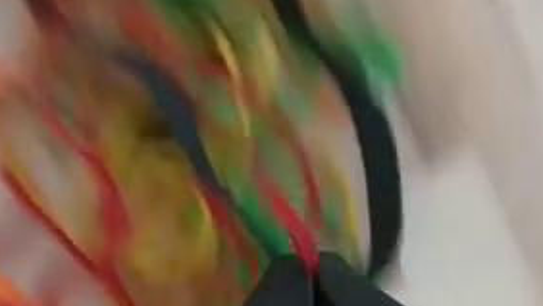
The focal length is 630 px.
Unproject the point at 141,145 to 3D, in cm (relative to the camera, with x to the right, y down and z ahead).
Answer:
(-3.8, -0.2, 18.1)

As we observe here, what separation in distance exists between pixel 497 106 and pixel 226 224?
11.1cm

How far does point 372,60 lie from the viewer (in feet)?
0.706

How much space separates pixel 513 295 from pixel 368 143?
0.238ft

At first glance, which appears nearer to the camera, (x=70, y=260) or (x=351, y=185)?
(x=70, y=260)

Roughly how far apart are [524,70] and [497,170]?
0.133 ft

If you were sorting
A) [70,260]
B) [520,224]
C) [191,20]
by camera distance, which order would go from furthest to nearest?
[520,224], [191,20], [70,260]

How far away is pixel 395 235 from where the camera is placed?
0.659 feet

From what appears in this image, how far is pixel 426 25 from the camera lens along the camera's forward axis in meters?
0.225

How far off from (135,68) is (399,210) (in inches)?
3.74

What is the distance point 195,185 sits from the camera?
18.1 cm

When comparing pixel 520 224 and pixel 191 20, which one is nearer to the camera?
pixel 191 20

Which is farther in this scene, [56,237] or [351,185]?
[351,185]

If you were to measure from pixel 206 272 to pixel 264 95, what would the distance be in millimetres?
56

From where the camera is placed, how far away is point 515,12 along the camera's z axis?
0.775 feet

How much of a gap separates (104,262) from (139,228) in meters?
0.014

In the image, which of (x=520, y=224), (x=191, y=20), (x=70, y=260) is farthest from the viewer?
(x=520, y=224)

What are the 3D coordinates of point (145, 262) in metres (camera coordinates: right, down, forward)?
(-0.036, 0.031, 0.174)

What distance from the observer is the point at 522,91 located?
0.230 meters

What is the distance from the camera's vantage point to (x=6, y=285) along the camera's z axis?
0.535 ft

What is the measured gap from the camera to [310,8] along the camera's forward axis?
0.213 m

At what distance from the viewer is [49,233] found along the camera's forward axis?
17.2 centimetres

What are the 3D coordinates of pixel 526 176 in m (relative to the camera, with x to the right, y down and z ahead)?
(0.090, 0.008, 0.223)
